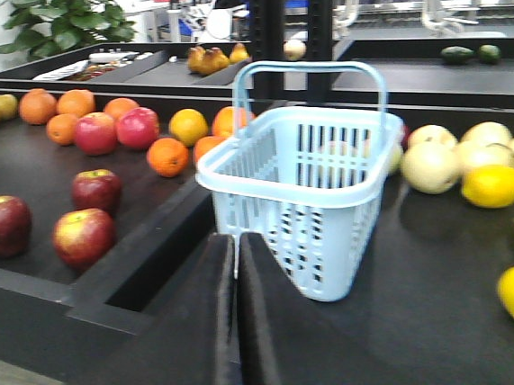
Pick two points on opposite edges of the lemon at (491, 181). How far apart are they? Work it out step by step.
Real size ≈ 6.4 cm
Edges: (491, 165), (491, 208)
Apparent size = 208 - 165 = 43 px
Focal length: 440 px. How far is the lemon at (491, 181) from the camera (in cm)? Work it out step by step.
Depth = focal length · real size / apparent size = 440 · 6.4 / 43 = 65.5 cm
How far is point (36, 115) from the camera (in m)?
1.213
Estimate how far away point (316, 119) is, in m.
0.676
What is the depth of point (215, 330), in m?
0.073
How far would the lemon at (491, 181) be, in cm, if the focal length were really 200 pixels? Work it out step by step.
Depth = focal length · real size / apparent size = 200 · 6.4 / 43 = 29.8 cm
